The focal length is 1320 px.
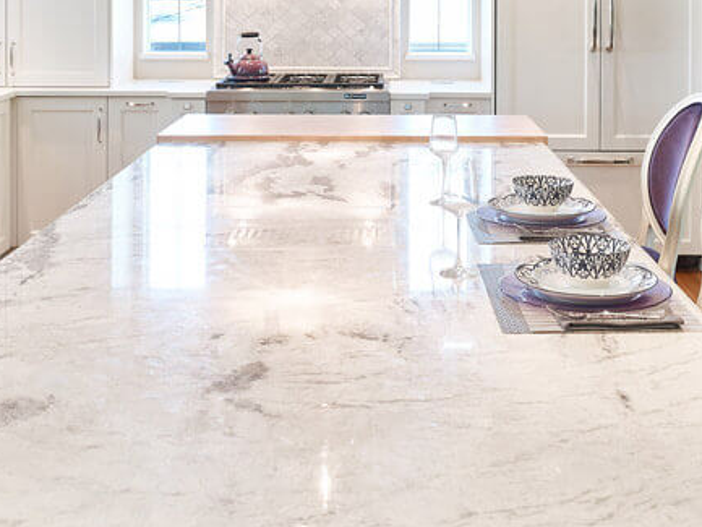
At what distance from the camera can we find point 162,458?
4.01 ft

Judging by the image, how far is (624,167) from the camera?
6069 mm

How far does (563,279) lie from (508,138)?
6.46ft

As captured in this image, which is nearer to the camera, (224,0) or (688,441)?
(688,441)

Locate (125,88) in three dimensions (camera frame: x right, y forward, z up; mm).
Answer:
(-1089, 6340, 846)

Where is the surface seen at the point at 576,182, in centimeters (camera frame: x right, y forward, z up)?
(50, 294, 18)

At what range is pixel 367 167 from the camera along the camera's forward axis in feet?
11.0

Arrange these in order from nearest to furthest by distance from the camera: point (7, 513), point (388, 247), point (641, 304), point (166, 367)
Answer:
point (7, 513) < point (166, 367) < point (641, 304) < point (388, 247)

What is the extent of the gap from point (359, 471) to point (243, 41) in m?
5.84

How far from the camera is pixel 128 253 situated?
2.21 m

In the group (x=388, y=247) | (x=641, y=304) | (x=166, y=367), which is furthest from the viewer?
(x=388, y=247)

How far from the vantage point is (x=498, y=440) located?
128 centimetres

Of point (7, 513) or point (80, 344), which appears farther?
point (80, 344)

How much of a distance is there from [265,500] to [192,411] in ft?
0.87

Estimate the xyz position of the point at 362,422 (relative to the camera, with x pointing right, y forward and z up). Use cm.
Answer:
(1, 133, -16)

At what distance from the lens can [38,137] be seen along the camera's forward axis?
6.25 m

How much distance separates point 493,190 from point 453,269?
35.3 inches

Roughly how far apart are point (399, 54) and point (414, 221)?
4505 mm

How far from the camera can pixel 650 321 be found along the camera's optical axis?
1.74 meters

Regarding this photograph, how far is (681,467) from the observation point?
121cm

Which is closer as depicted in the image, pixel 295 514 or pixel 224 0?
pixel 295 514

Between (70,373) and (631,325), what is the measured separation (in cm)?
73

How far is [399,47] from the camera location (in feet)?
22.8
